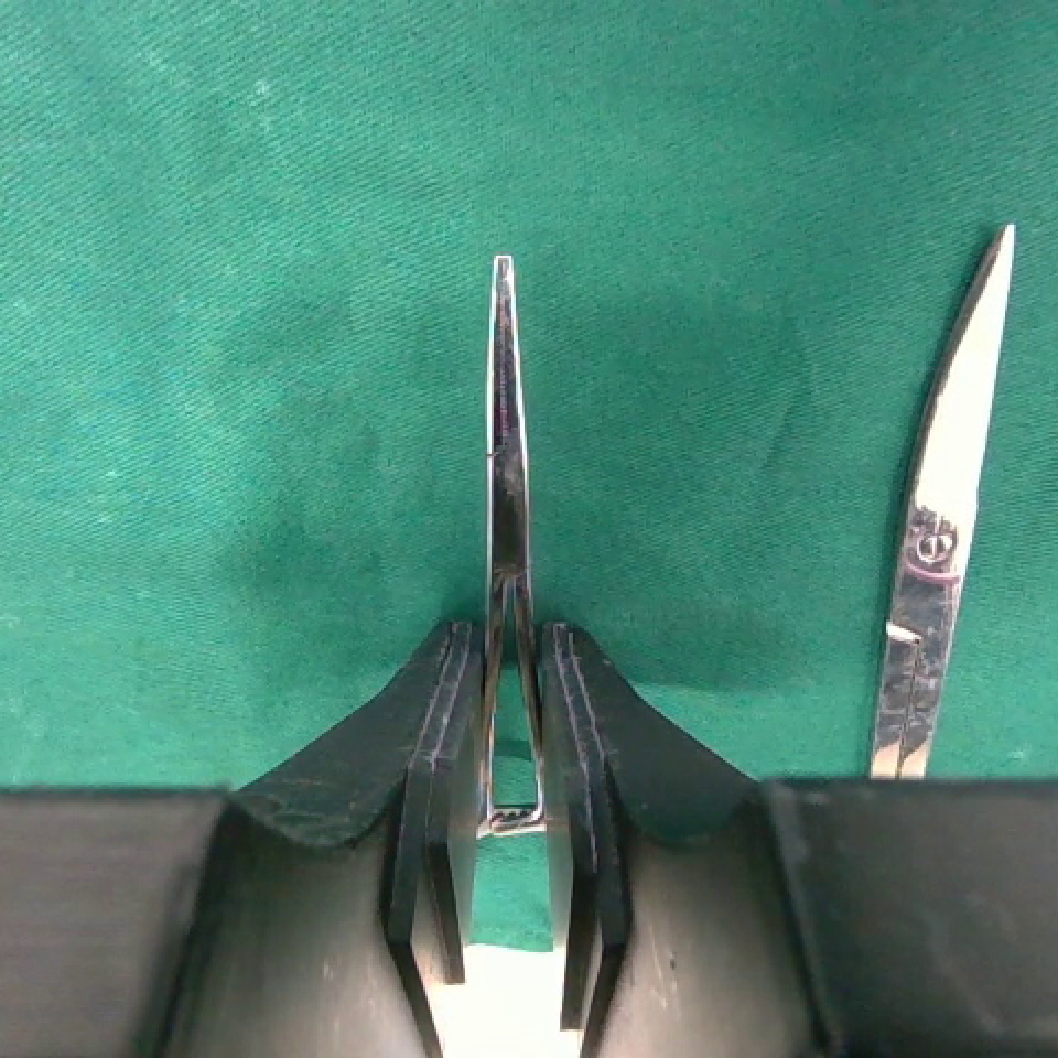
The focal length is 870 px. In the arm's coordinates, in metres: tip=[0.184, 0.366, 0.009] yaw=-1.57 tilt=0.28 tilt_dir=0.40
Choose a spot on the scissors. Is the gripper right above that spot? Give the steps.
Scissors: at (933, 545)
Where the gripper would land: (498, 635)
Error right in the picture: about 0.064 m
Error up in the picture: about 0.027 m
Picture right, in the arm's axes = (cos(yaw), sin(yaw)) = (cos(-1.57), sin(-1.57)) = (0.001, -1.000)
Picture up, in the arm's axes = (-sin(yaw), cos(yaw)) = (1.000, 0.001)
Move = error right * picture right + error up * picture up = 0.064 * (0.001, -1.000) + 0.027 * (1.000, 0.001) = (0.027, -0.064) m
Target = tip + move = (0.184, 0.366) + (0.027, -0.064) = (0.211, 0.302) m
Length of the move = sqrt(0.027^2 + (-0.064)^2) = 0.069 m
Lined up (within 0.02 m)? 0.069 >= 0.02, so no
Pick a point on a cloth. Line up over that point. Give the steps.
Cloth: at (155, 252)
Where the gripper would land: (498, 635)
Error right in the picture: about -0.045 m
Error up in the picture: about 0.066 m
Picture right, in the arm's axes = (cos(yaw), sin(yaw)) = (cos(-1.57), sin(-1.57)) = (0.001, -1.000)
Picture up, in the arm's axes = (-sin(yaw), cos(yaw)) = (1.000, 0.001)
Move = error right * picture right + error up * picture up = -0.045 * (0.001, -1.000) + 0.066 * (1.000, 0.001) = (0.066, 0.045) m
Target = tip + move = (0.184, 0.366) + (0.066, 0.045) = (0.250, 0.411) m
Length of the move = sqrt(0.066^2 + 0.045^2) = 0.080 m
Already lined up (within 0.02 m)? 0.080 >= 0.02, so no
